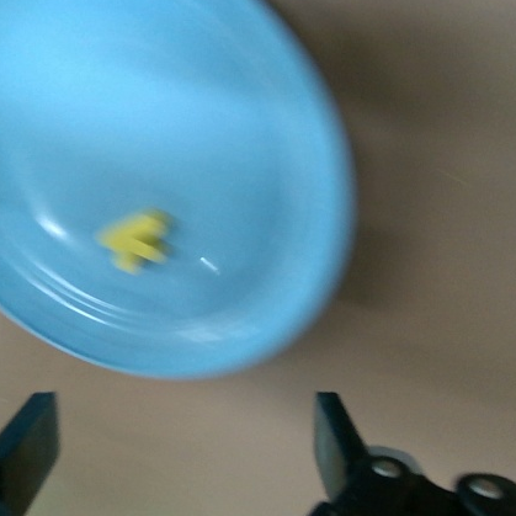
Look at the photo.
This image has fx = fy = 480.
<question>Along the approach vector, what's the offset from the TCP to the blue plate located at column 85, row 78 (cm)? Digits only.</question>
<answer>3.8</answer>
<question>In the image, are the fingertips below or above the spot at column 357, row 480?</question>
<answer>above</answer>
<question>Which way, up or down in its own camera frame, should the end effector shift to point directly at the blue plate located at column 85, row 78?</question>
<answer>up</answer>
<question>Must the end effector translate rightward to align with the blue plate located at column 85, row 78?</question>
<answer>no</answer>
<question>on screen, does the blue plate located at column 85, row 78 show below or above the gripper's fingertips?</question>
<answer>above</answer>
